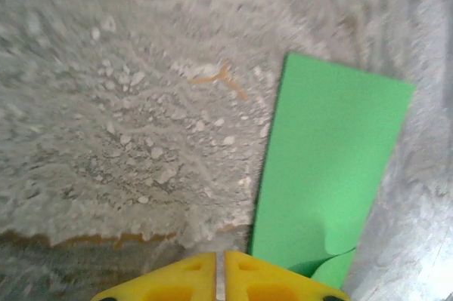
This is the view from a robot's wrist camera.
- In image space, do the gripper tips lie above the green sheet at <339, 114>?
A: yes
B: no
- B
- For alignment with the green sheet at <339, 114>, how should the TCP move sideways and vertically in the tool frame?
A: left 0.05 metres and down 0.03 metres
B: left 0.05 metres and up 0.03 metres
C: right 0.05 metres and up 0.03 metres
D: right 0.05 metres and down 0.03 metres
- C
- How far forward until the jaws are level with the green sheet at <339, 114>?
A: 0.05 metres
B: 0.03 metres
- A
